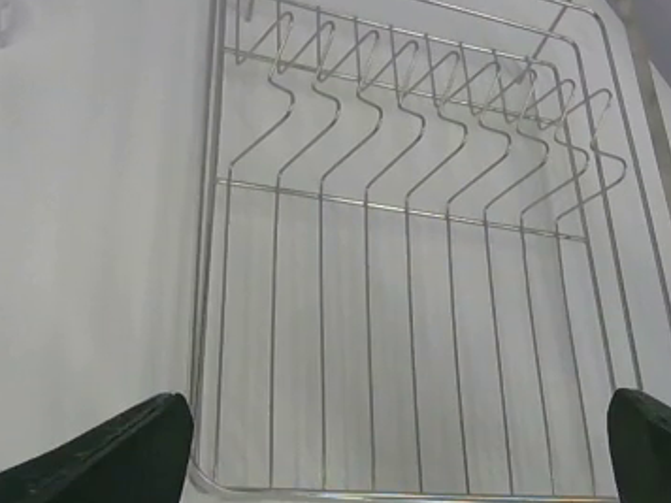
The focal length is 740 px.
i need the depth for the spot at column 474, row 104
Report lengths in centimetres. 60.1 cm.
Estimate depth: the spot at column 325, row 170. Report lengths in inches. 21.1 in.
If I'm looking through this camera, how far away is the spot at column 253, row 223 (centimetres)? 49.9 cm.
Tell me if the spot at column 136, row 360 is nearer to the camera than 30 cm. Nope.
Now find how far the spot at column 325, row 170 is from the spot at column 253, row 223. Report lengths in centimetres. 7.2 cm.
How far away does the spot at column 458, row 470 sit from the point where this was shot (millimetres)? 457 mm.
